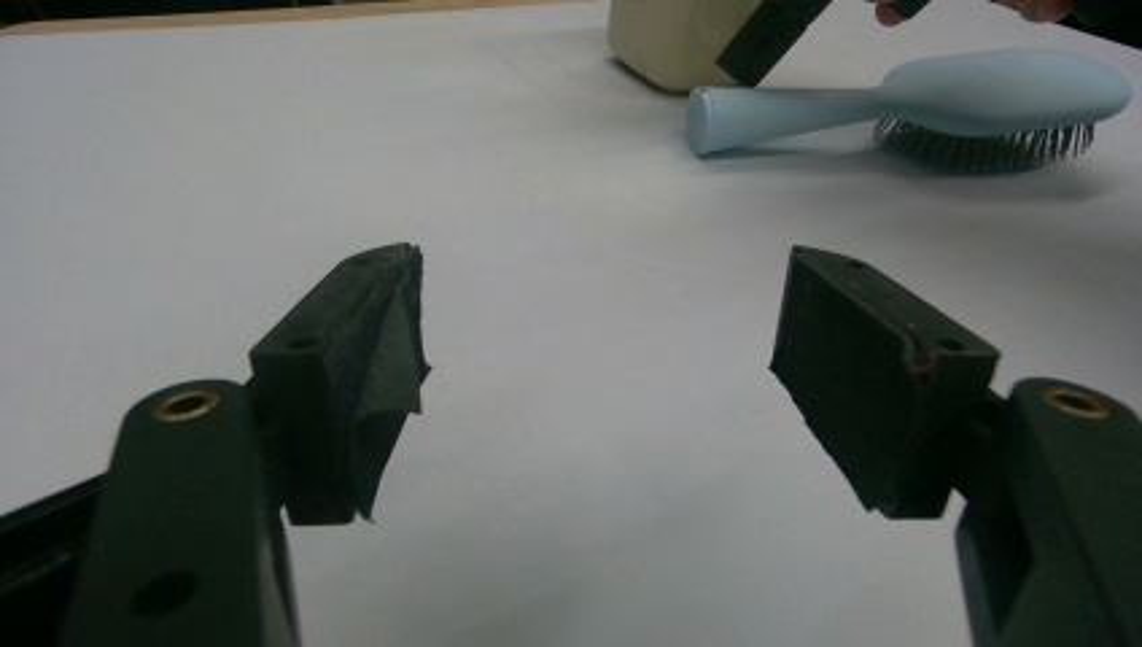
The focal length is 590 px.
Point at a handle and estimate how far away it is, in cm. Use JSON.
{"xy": [739, 117], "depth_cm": 27.4}
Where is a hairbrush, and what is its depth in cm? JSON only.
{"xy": [981, 111], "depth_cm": 27.6}
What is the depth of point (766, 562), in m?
0.140
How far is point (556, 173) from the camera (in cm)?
26.7
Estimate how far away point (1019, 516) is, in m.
0.065
